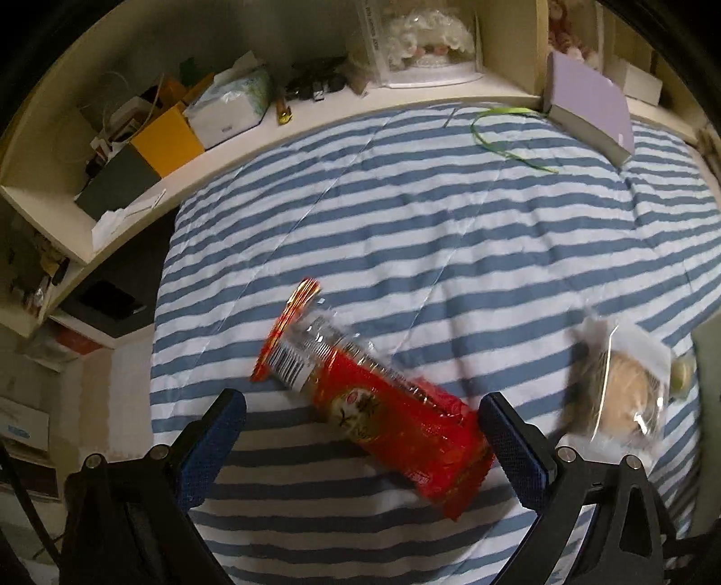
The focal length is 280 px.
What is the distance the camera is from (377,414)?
120 millimetres

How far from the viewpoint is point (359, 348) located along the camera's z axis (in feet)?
0.449

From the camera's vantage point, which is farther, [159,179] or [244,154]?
[159,179]

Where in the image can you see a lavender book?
[586, 104]

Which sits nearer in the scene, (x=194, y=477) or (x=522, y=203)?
(x=194, y=477)

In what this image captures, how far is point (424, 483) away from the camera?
0.111 m

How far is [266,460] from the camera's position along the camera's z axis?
138 mm

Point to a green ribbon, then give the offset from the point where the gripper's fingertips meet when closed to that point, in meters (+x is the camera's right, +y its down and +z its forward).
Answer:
[480,139], offset (0.094, -0.178, 0.058)

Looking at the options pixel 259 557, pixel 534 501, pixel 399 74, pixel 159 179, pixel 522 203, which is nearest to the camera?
pixel 534 501

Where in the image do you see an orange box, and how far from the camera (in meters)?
(167, 140), 0.249 meters

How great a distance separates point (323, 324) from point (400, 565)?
0.134 m

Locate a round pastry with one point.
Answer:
[631,392]

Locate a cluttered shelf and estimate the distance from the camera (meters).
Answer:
[216, 149], 0.272 meters

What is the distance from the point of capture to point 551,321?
138 mm

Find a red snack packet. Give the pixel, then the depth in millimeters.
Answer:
[370, 396], 122 millimeters

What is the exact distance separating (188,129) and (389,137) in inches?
9.71

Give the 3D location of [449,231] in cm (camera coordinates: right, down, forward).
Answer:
(5.2, -5.3, 16.7)

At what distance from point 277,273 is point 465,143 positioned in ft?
0.567

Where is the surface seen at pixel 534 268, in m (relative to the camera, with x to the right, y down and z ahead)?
(0.101, -0.029, 0.150)

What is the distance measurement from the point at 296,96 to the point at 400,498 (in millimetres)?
413

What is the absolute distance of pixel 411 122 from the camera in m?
0.207

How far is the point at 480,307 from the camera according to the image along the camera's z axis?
0.148m

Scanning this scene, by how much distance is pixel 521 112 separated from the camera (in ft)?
0.629
